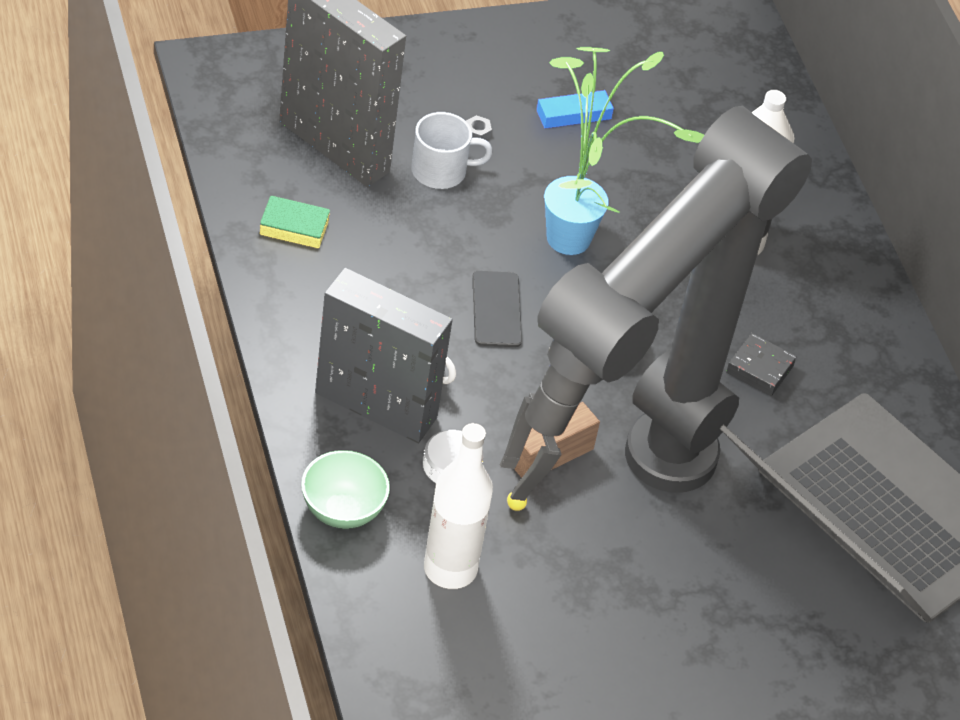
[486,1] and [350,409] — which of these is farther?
[486,1]

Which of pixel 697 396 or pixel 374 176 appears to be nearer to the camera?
pixel 697 396

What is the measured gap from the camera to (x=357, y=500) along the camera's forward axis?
3749 millimetres

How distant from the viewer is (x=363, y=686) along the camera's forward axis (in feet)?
11.660

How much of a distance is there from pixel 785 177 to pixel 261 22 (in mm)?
2204

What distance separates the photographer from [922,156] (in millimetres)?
4047

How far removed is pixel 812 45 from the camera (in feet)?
14.449

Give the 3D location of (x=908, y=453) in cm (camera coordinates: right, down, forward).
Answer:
(63.4, 13.8, 390.7)

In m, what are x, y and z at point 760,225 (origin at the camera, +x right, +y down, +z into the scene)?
(0.367, -0.176, 3.454)

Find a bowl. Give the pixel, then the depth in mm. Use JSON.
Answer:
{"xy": [345, 489], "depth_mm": 3758}

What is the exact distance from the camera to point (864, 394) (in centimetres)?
397.2

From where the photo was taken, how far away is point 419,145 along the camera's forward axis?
13.531ft

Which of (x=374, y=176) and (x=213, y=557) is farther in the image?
(x=374, y=176)

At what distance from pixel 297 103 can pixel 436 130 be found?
0.734 feet

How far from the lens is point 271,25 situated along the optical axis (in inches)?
207.15

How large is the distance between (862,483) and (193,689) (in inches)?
40.30

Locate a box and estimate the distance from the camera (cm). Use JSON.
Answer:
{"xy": [343, 83], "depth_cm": 404.4}

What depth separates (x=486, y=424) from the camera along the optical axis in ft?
12.697

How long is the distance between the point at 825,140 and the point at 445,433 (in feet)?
3.076
